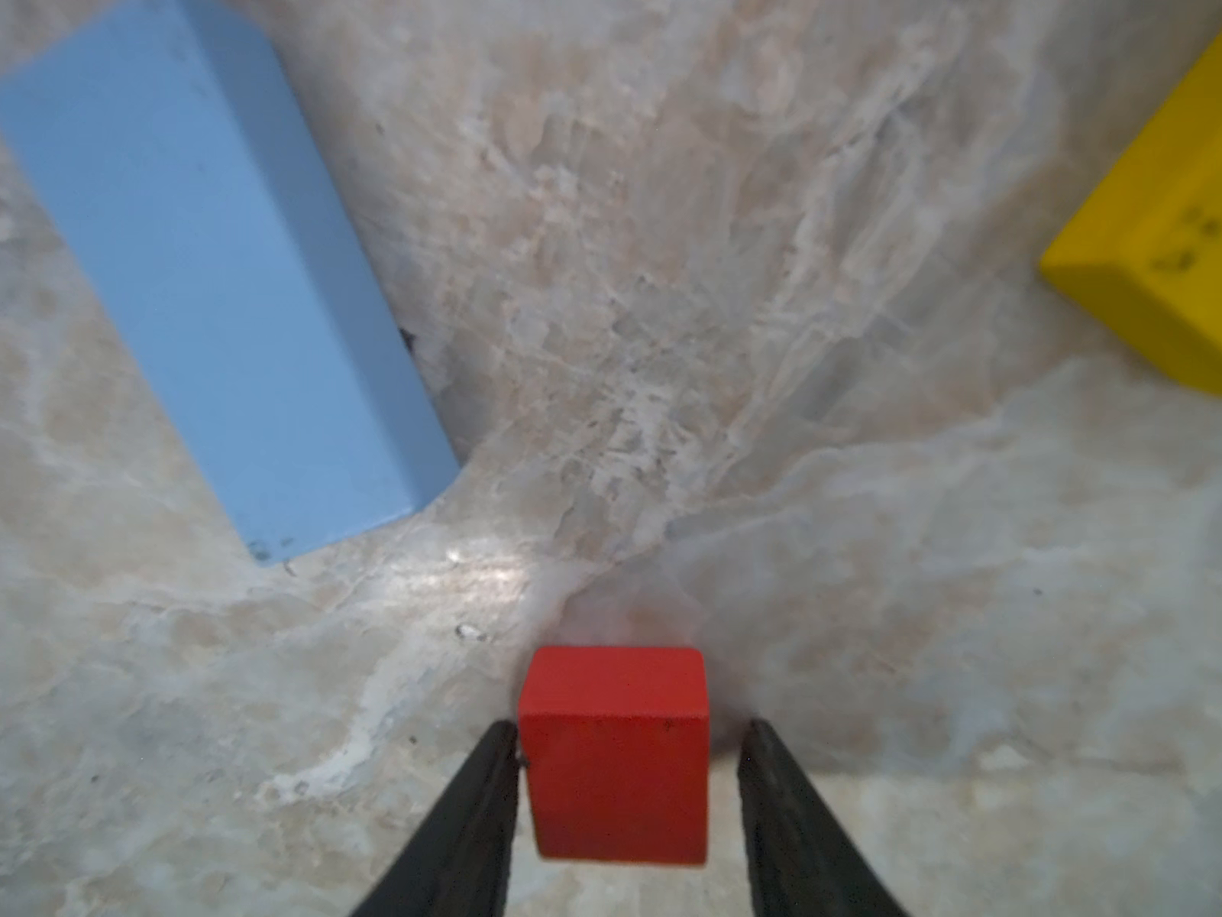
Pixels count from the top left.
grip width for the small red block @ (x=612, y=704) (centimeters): 2.9
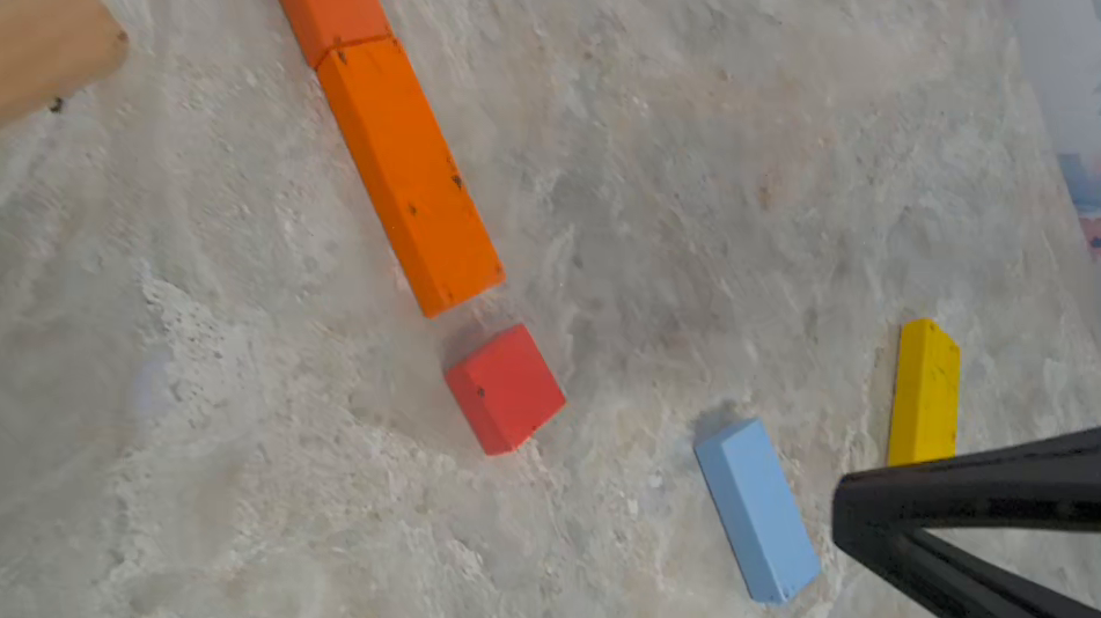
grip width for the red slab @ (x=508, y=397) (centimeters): 3.2
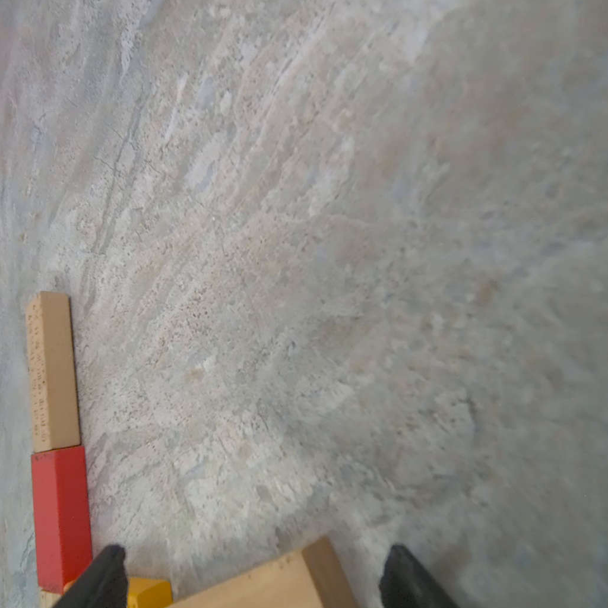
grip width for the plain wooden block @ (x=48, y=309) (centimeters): 2.3
